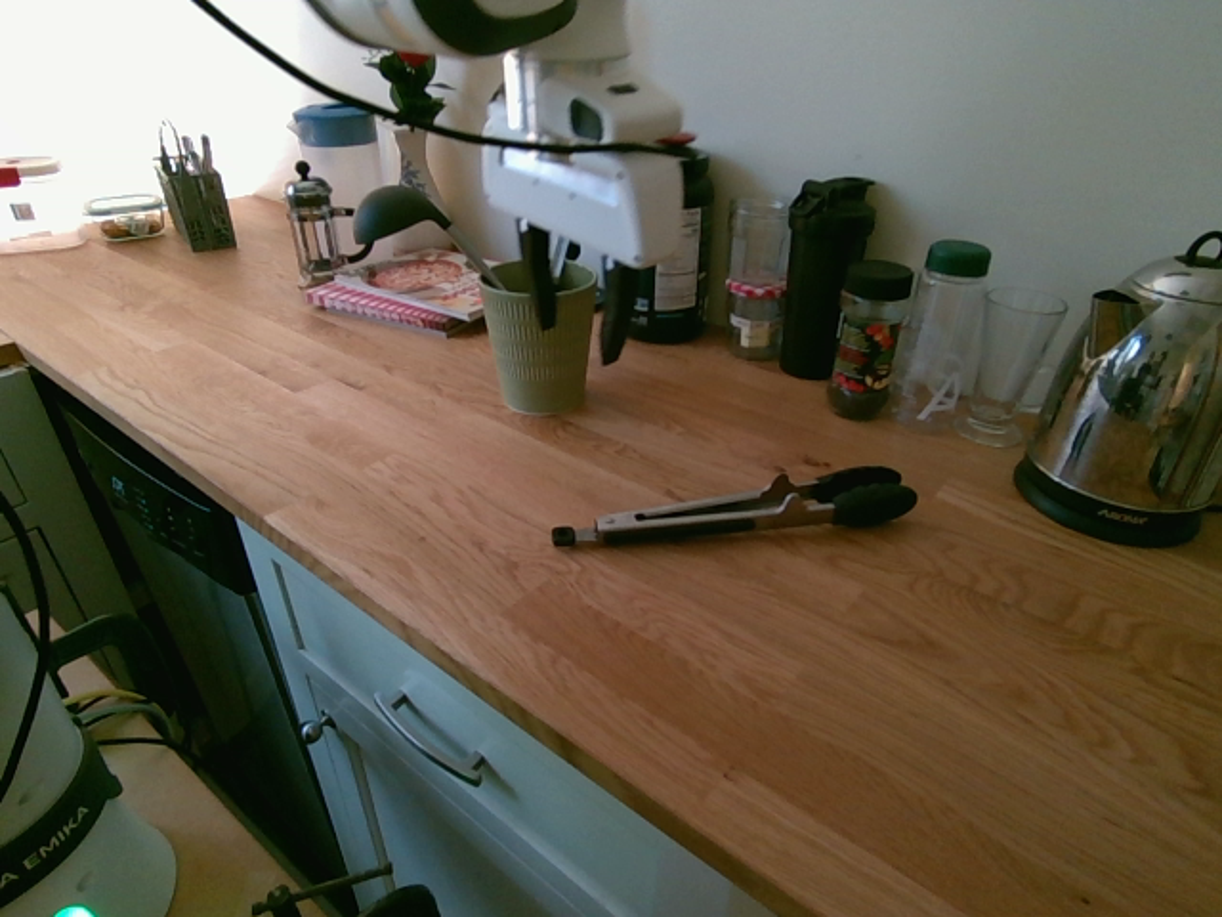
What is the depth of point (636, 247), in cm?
50.9
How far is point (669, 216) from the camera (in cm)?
51.0
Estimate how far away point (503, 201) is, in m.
0.619
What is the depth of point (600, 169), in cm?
50.9
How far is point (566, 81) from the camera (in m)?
0.485
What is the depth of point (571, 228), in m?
0.559
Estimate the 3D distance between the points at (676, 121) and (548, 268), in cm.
18.3
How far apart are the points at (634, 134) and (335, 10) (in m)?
0.203
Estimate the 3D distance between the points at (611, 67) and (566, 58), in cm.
3.2
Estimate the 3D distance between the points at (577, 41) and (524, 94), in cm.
5.0
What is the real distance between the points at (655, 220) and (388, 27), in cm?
19.8
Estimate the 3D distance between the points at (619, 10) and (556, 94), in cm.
6.8
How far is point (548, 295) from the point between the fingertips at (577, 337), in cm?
4.7
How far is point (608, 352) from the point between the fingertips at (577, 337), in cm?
4.9
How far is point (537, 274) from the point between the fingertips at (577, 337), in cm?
6.2
